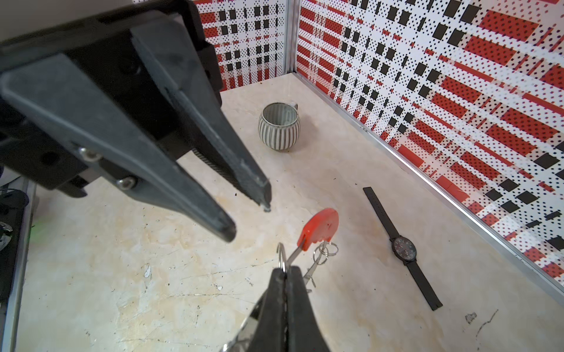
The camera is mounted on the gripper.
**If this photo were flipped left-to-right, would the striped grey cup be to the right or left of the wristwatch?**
Right.

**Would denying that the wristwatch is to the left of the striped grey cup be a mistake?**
No.

